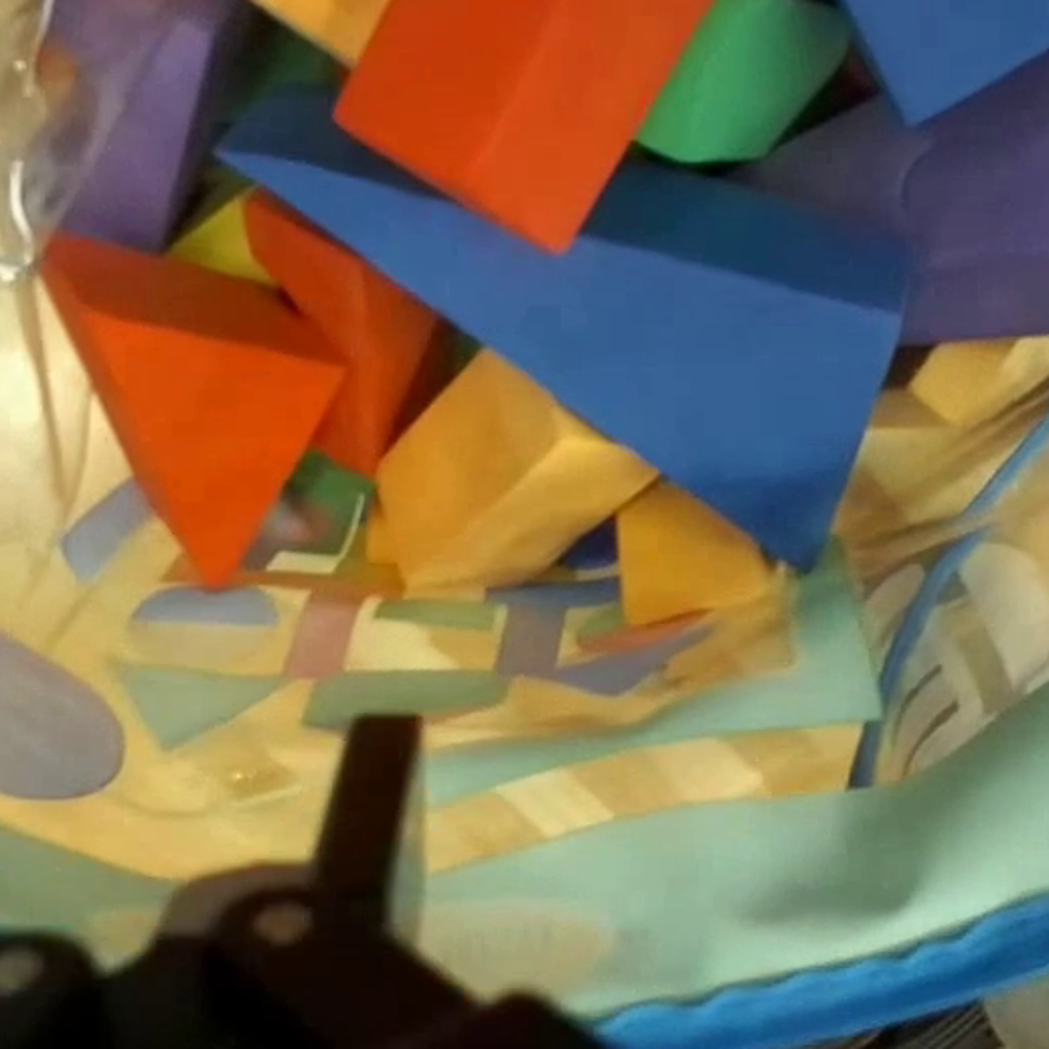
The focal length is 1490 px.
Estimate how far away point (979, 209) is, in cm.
31.6
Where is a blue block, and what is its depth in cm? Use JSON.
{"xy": [642, 353], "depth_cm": 31.1}
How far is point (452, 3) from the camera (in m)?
0.258
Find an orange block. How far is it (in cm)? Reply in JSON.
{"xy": [491, 474], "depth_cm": 35.3}
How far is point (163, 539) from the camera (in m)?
0.374
